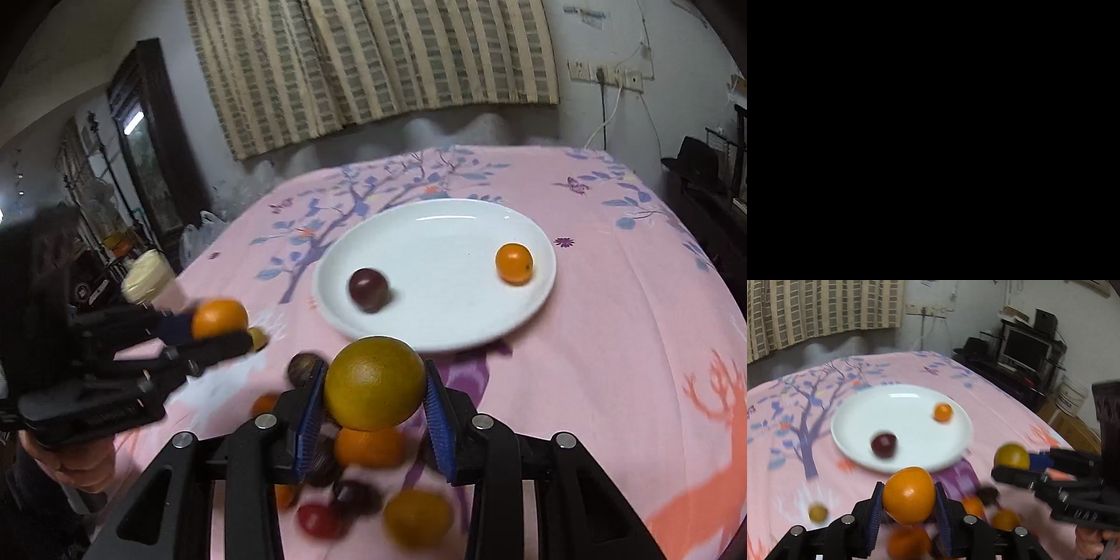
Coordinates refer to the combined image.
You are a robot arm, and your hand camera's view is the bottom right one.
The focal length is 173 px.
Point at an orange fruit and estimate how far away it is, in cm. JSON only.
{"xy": [909, 495], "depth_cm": 9.8}
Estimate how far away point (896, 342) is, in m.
1.04
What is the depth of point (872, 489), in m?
0.23
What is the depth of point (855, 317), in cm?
77.6
